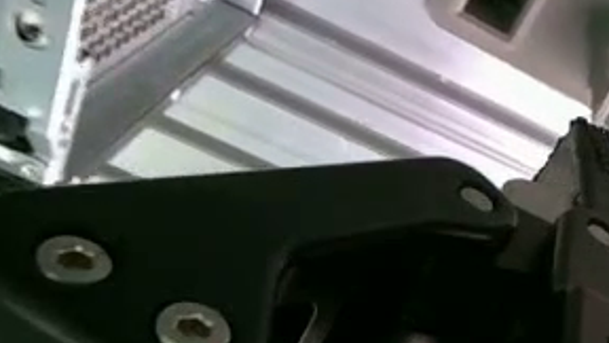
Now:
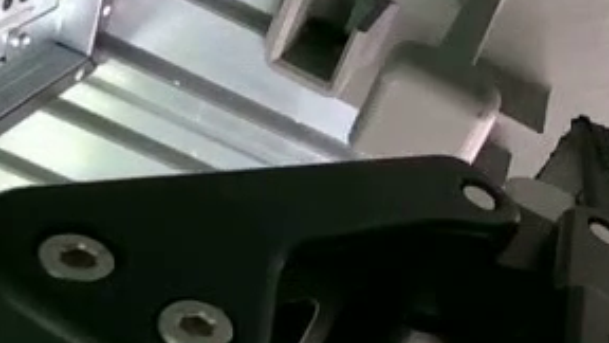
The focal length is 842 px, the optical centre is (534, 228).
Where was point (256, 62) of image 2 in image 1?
[418, 20]
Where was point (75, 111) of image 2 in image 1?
[232, 72]
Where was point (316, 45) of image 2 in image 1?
[485, 1]
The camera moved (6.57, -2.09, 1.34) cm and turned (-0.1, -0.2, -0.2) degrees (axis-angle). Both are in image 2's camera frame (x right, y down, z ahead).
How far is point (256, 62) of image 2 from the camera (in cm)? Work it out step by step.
Same point in image 1: (418, 20)
Lens distortion: small
With the camera's turn undone = (418, 20) rotated by (0.1, 0.2, 0.2) degrees = (422, 18)
Shift in x = 422 − 256 = 166 px
Pixels from centre = 422 − 534 = -112 px
Depth = (focal length × move right − pixels from centre × move ahead) ÷ shift = (842 × 6.57 − (-112) × 1.34) ÷ 166 = (5531.94 − (-150.08)) ÷ 166 = 5682.02 ÷ 166 = 34.2 cm
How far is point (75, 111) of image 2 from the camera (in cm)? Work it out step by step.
Same point in image 1: (232, 72)
Lens distortion: small
With the camera's turn undone = (232, 72) rotated by (0.1, 0.2, 0.2) degrees = (236, 70)
Shift in x = 236 − 75 = 161 px
Pixels from centre = 236 − 534 = -298 px
Depth = (focal length × move right − pixels from centre × move ahead) ÷ shift = (842 × 6.57 − (-298) × 1.34) ÷ 161 = (5531.94 − (-399.32)) ÷ 161 = 5931.26 ÷ 161 = 36.8 cm
